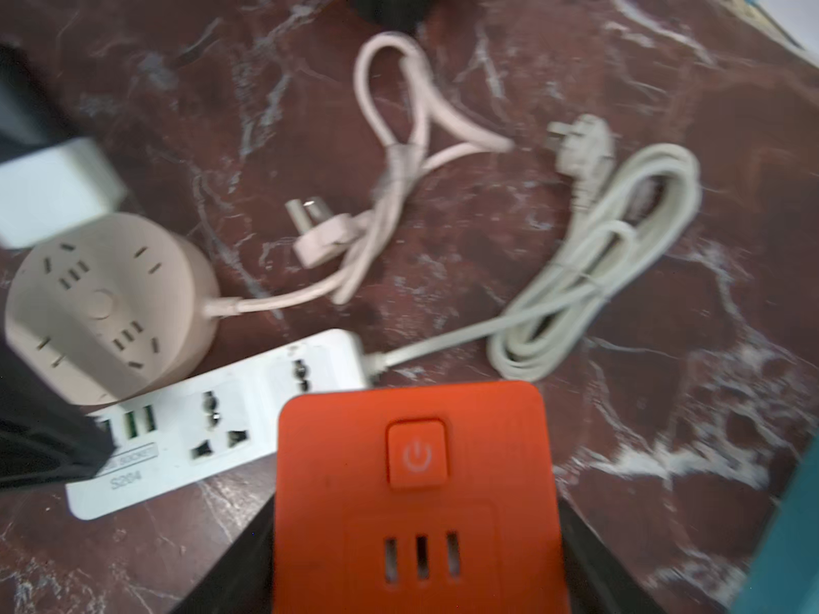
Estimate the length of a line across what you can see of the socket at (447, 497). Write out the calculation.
Physical size ≈ 5.8 cm
Opposite edges: (275, 497), (556, 497)
Size in the image = 556 - 275 = 281 px
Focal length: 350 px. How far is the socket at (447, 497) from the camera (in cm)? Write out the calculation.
Distance from the camera = focal length · physical size / size in the image = 350 · 5.8 / 281 = 7.2 cm
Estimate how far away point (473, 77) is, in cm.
24.8
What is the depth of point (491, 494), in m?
0.072
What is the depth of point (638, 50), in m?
0.255
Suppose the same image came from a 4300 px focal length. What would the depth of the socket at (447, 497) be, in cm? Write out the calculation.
Distance from the camera = focal length · physical size / size in the image = 4300 · 5.8 / 281 = 88.8 cm
